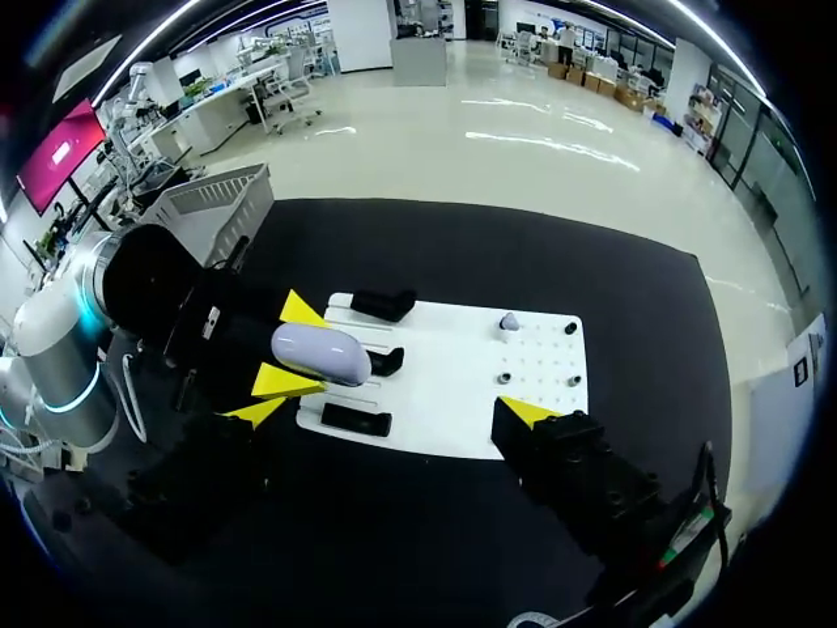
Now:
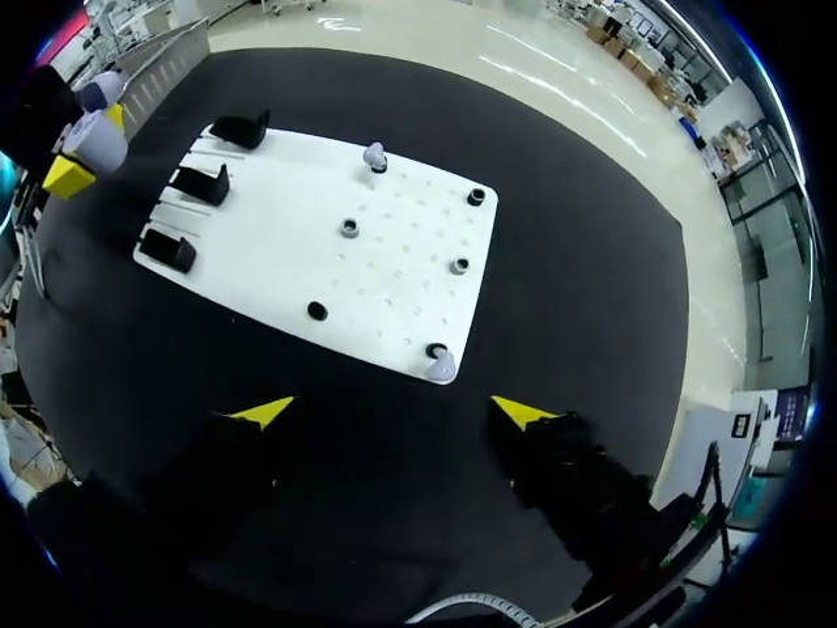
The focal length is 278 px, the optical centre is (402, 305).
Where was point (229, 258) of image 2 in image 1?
[415, 417]
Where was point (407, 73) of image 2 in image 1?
[480, 222]
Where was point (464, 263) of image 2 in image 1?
[578, 379]
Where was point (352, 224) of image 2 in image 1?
[507, 375]
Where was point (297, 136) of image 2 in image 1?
[427, 305]
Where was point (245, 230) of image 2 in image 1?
[422, 394]
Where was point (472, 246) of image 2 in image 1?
[577, 364]
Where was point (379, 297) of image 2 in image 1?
hidden
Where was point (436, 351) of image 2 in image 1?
hidden
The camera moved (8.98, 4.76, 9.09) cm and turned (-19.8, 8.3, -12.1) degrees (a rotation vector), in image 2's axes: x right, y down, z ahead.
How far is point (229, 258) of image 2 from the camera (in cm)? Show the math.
Match in image 1: (415, 417)
Lens distortion: too large to triangulate
Estimated depth: about 17.4 cm
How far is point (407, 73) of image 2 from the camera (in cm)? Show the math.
Match in image 1: (480, 222)
Lens distortion: too large to triangulate
Estimated depth: about 23.5 cm
